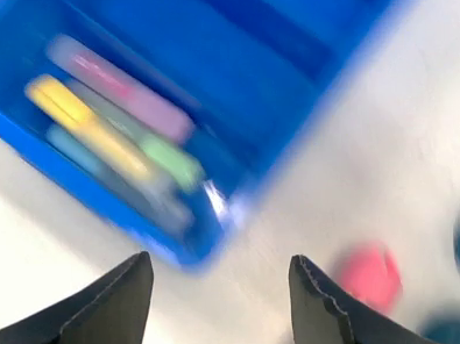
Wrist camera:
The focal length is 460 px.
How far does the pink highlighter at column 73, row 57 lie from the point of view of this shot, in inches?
12.6 in
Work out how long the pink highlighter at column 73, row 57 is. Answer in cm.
12.1 cm
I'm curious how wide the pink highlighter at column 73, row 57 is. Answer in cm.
2.2 cm
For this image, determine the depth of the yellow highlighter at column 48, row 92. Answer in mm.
303 mm
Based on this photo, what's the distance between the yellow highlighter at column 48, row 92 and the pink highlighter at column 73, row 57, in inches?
1.4 in
